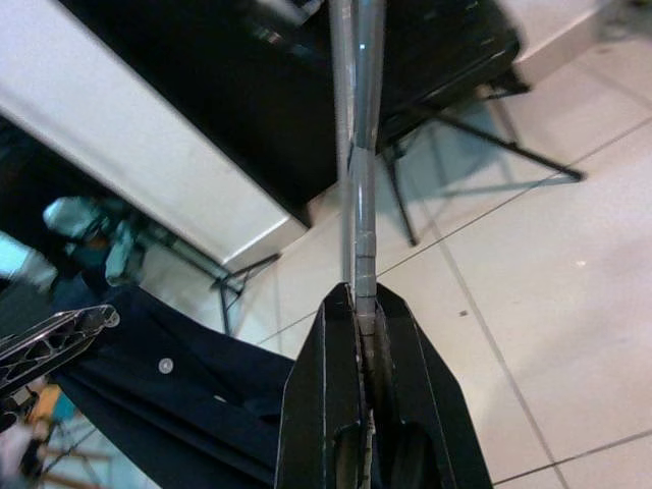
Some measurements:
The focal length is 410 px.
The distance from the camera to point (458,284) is 0.97 metres.
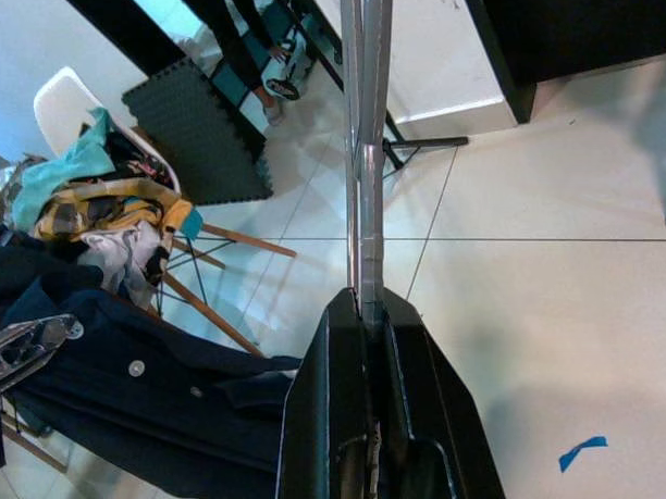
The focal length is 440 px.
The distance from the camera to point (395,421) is 0.07 metres.
